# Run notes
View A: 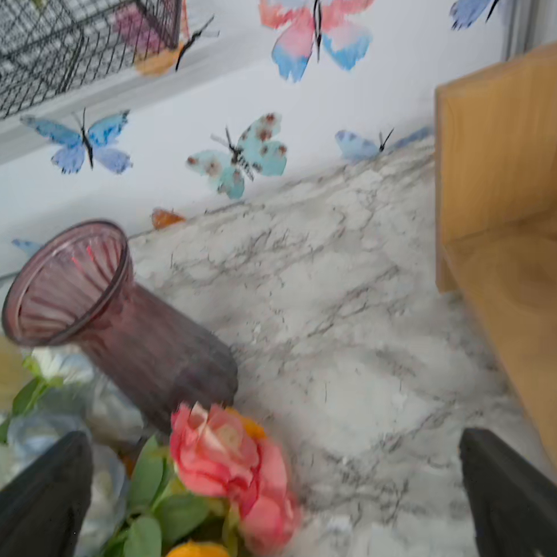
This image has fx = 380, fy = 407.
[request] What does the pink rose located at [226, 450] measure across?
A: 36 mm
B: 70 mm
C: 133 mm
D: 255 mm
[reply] B
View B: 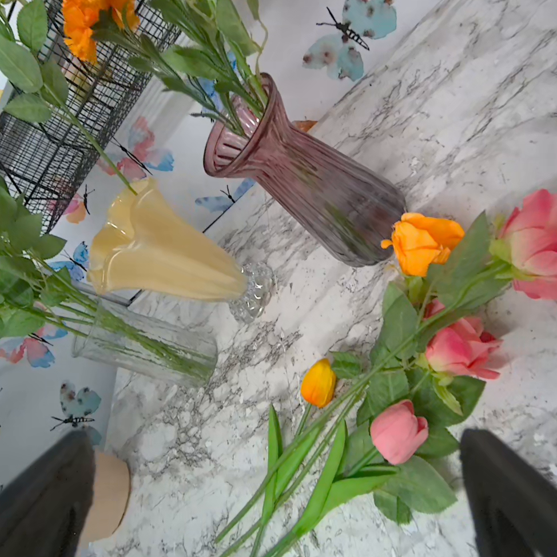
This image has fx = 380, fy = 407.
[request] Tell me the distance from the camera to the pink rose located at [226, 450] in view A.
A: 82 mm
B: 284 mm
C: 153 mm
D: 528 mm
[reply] B
